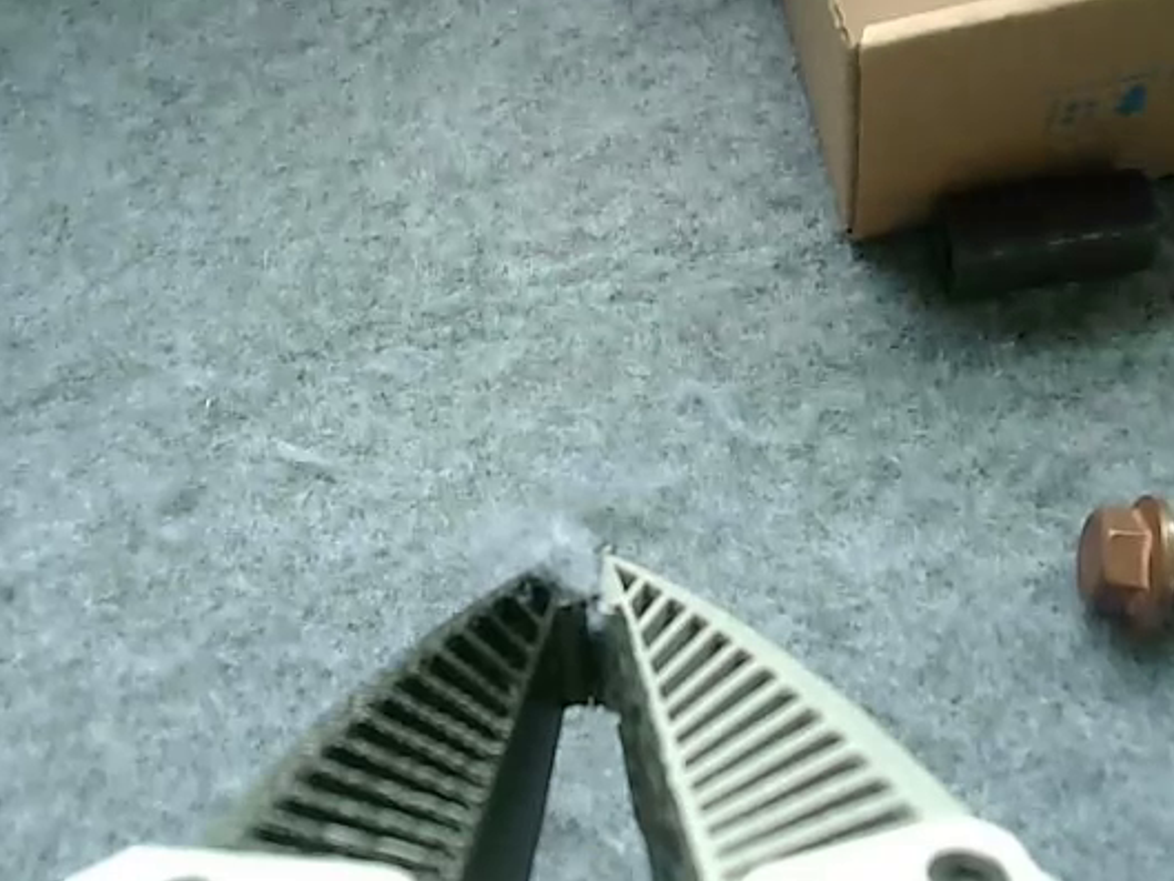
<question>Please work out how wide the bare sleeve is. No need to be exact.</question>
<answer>approx. 2 centimeters</answer>
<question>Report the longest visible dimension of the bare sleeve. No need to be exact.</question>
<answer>approx. 3 centimeters</answer>
